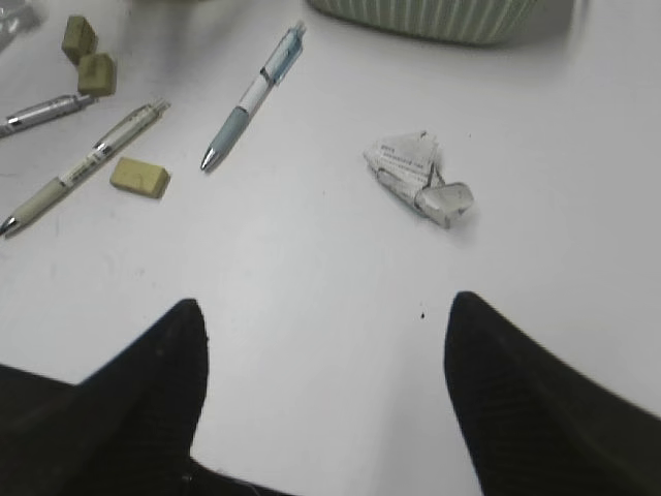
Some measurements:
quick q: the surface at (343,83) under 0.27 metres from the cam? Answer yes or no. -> no
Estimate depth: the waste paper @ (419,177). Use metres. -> 0.331 metres
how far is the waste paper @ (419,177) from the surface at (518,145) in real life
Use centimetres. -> 8.3 centimetres
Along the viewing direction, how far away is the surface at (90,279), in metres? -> 0.332 metres
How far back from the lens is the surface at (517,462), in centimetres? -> 8.3 centimetres
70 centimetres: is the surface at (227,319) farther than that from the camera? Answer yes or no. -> no
